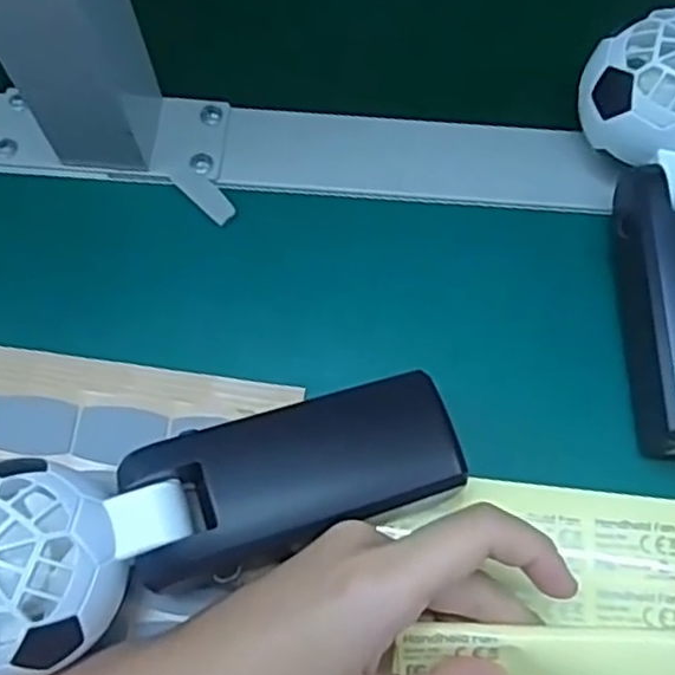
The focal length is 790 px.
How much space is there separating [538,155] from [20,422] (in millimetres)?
239

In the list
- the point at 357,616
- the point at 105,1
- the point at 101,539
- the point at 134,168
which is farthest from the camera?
the point at 134,168

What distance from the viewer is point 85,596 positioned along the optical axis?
0.228 metres

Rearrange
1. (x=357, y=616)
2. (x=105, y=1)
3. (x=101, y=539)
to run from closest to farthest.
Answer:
(x=357, y=616)
(x=101, y=539)
(x=105, y=1)

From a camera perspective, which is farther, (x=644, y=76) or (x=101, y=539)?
(x=644, y=76)

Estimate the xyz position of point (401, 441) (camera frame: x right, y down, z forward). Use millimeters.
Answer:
(22, 35, 263)

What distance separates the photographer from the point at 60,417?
0.948 ft

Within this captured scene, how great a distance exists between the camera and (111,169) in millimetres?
335

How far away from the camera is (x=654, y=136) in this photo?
296mm

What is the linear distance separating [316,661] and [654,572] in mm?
132

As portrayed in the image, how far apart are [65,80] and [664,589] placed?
282mm

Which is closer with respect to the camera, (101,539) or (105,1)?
(101,539)

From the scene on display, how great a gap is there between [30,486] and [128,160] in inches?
5.97

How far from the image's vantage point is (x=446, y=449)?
0.864 ft

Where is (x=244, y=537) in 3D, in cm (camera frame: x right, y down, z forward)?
(-2.8, 6.0, 24.1)

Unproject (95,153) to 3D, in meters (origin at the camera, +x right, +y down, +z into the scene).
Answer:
(-0.100, -0.076, 0.326)

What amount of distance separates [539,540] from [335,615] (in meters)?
0.063

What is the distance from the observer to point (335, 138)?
1.173 feet

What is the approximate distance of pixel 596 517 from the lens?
0.924 feet

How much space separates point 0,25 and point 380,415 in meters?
0.181

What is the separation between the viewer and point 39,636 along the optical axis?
222 millimetres

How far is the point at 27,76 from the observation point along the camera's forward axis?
28.5 cm

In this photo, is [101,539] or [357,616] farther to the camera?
[101,539]
